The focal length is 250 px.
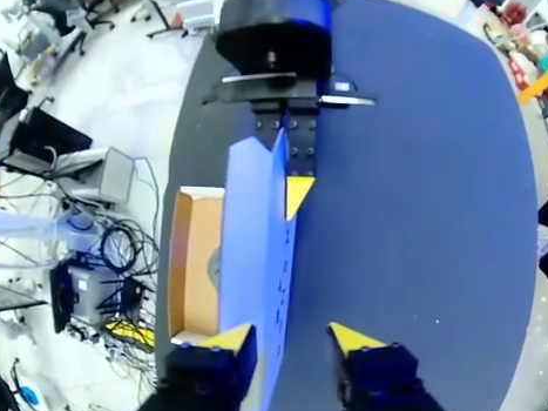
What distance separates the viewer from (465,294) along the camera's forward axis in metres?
0.275

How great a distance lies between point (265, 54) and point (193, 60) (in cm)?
151.9

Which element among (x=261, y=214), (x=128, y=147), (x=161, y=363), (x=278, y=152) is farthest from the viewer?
(x=128, y=147)

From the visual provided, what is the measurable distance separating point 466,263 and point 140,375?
5.079 ft

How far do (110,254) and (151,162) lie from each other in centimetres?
48.7

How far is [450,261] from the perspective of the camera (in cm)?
28.7

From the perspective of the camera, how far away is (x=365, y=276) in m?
0.294

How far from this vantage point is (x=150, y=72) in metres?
1.323

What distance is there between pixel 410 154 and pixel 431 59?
24.4 centimetres

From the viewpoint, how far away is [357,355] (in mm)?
74

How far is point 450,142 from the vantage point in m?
0.317

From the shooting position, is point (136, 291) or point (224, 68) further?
point (136, 291)

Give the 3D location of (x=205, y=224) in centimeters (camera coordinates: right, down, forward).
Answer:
(-9.0, 2.5, 31.7)

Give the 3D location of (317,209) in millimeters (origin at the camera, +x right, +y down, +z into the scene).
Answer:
(56, 5, 314)

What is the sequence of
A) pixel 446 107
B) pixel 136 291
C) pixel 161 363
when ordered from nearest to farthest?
pixel 161 363, pixel 446 107, pixel 136 291

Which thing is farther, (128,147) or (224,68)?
(128,147)

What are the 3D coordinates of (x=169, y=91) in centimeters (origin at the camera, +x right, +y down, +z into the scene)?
(-62.6, -69.5, 126.5)

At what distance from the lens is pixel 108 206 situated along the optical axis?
3.284ft

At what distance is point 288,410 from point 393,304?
0.221m

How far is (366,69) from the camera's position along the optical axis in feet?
1.141

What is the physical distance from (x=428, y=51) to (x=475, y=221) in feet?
1.138

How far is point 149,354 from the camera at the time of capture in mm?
1008
